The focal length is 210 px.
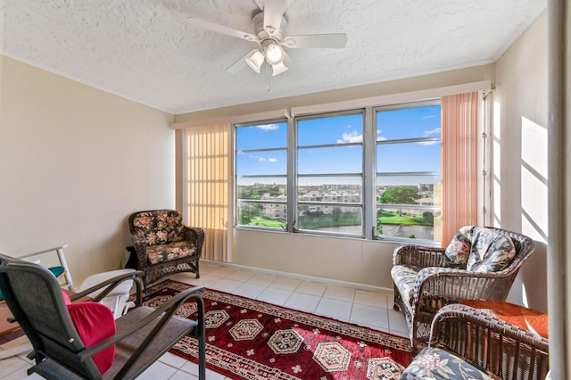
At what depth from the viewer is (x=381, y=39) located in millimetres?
1917

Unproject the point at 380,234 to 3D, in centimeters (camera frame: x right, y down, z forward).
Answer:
(119, 55, 268)

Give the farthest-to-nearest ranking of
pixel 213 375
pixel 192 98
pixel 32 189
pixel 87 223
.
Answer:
pixel 192 98 → pixel 87 223 → pixel 32 189 → pixel 213 375

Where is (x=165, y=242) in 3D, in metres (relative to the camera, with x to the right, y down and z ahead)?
(-1.78, 0.77, 3.16)

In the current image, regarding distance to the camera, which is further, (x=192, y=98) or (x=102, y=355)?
(x=192, y=98)

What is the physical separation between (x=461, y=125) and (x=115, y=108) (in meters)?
4.34

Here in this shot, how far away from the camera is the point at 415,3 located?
5.03 ft

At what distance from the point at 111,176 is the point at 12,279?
2.44 m

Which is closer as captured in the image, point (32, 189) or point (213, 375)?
point (213, 375)

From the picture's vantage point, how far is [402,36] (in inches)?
73.6

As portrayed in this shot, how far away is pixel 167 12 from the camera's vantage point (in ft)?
5.37

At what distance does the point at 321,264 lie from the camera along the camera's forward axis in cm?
289

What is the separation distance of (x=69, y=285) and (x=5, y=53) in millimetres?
2351

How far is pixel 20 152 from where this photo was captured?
2.18 m

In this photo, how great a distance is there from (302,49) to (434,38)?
116 centimetres

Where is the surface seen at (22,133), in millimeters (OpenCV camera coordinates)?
(-2699, -582, 2195)

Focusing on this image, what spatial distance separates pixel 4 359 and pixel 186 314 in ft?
3.99

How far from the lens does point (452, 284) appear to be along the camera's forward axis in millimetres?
1558

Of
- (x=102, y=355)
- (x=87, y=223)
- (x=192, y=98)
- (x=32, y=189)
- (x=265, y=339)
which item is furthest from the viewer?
(x=192, y=98)

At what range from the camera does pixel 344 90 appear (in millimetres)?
2793

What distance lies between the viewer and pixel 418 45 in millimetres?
1997

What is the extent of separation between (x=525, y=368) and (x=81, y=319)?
6.47ft

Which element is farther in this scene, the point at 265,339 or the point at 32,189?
the point at 32,189
